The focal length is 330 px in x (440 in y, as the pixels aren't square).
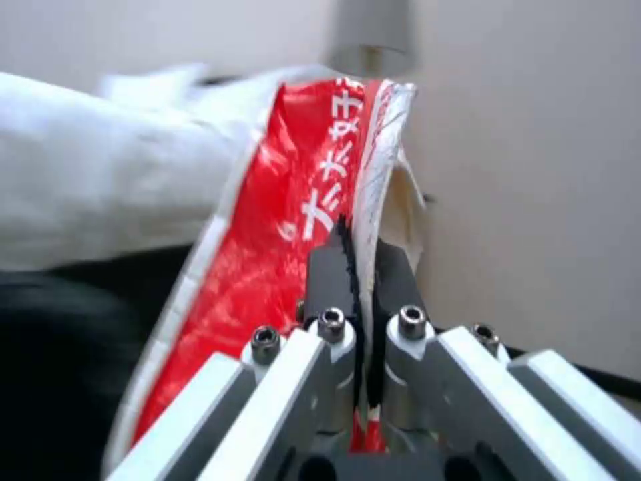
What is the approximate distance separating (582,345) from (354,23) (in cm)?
112.5

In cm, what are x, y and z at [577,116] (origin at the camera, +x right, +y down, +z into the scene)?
(86.9, -32.0, 109.3)

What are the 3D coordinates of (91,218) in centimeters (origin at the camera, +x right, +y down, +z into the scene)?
(-39.4, -3.0, 55.3)

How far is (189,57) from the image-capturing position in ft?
6.168

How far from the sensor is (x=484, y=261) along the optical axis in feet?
4.089

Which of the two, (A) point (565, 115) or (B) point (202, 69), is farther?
(B) point (202, 69)

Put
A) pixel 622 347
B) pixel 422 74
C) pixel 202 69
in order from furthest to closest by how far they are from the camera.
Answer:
pixel 202 69 → pixel 422 74 → pixel 622 347

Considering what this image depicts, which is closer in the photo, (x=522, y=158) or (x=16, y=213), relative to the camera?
(x=16, y=213)

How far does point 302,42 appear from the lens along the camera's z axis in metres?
1.553

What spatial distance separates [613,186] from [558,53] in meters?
0.380

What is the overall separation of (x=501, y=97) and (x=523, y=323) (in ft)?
2.083

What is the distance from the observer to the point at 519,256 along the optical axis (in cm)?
119.1

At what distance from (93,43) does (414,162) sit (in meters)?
1.770

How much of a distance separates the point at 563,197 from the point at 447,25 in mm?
644

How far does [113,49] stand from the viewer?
5.807 feet

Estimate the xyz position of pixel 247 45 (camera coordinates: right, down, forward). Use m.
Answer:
(-0.388, -0.778, 1.706)

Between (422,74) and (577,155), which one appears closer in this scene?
(577,155)

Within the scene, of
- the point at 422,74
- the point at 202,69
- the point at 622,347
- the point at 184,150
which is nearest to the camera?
the point at 184,150

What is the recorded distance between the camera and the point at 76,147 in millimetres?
537

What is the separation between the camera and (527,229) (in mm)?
1176

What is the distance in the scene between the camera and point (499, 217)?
47.95 inches

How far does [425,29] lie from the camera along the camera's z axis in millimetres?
1295

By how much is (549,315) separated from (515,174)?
40.1 cm
